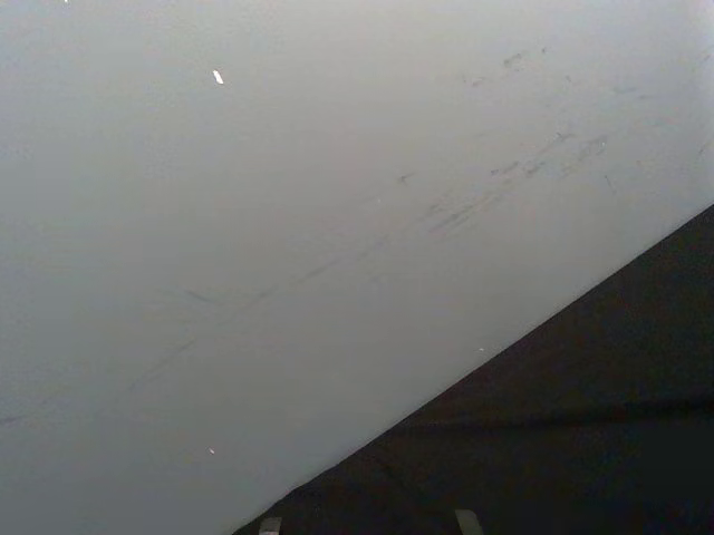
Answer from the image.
Could you estimate how far the surface at (490, 144) is from the camera?
(A) 607 millimeters
(B) 415 millimeters

(B)

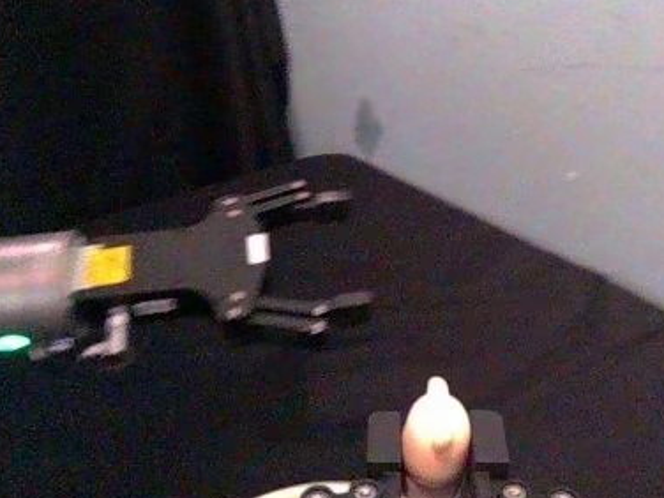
Could you estimate how far the surface at (345, 94) is from the camera?
(A) 851 millimeters
(B) 604 millimeters

(A)

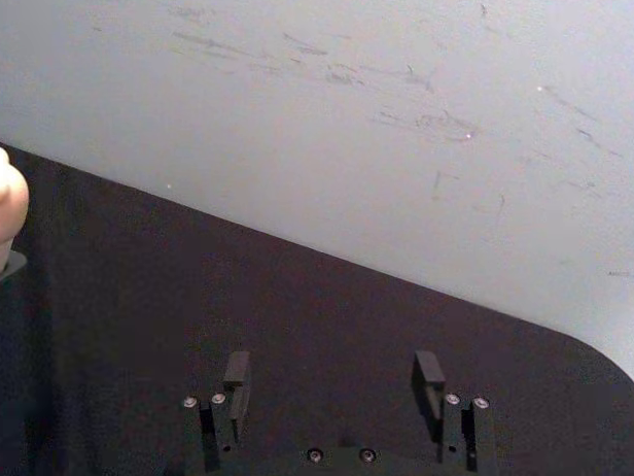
Could you estimate how far the surface at (524, 291) is from the camera?
(A) 403 millimeters
(B) 814 millimeters

(A)

